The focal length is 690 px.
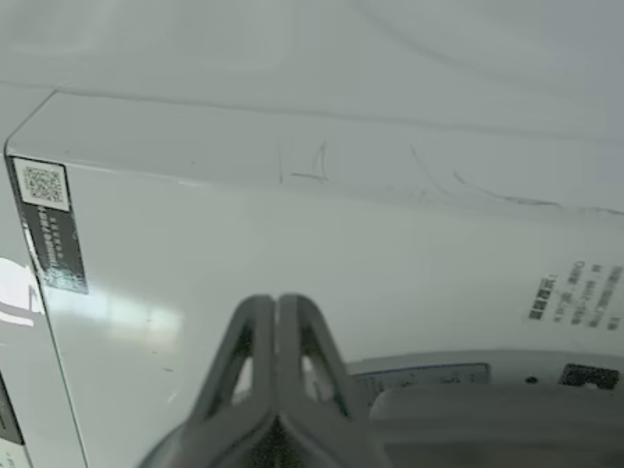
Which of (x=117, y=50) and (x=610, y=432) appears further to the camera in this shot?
(x=117, y=50)

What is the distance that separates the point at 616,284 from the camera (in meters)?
0.250

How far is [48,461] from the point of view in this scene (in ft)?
1.271

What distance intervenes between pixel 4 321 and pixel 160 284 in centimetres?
9.2

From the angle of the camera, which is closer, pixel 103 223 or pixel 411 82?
pixel 103 223

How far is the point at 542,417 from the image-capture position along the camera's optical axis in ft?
0.812

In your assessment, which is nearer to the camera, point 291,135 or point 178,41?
point 291,135

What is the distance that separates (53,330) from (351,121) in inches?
6.53

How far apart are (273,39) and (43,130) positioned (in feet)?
0.443

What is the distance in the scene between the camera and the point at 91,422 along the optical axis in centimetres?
34.9

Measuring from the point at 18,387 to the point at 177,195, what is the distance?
0.169 meters

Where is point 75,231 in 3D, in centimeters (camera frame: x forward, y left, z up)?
(27.3, 9.6, 0.1)

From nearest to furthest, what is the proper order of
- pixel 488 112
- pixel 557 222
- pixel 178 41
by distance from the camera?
1. pixel 557 222
2. pixel 488 112
3. pixel 178 41

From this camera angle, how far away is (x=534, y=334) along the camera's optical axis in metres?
0.268

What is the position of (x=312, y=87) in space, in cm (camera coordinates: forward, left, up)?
(30.9, 0.0, 6.6)

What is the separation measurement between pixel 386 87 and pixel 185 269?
121mm

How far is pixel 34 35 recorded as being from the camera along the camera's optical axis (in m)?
0.348

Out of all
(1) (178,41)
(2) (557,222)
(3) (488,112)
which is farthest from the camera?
(1) (178,41)

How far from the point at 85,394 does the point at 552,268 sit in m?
0.228

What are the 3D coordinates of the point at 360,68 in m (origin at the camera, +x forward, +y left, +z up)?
(0.327, -0.022, 0.077)

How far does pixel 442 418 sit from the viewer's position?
25.5 centimetres

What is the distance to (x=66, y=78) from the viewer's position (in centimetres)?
30.9

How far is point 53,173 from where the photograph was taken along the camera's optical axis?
25.7 cm
